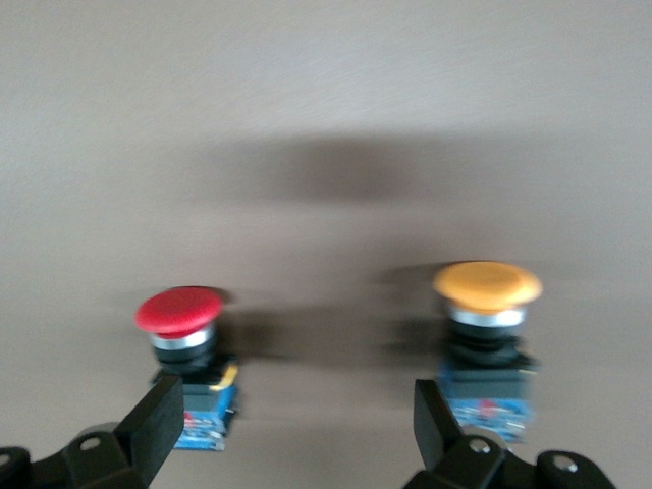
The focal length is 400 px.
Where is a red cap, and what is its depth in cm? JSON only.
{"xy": [179, 311], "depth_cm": 18.2}
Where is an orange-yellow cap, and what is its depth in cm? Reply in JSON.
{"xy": [483, 287], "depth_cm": 16.3}
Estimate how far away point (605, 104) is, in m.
0.164
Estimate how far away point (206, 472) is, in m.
0.236
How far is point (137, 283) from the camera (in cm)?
20.6
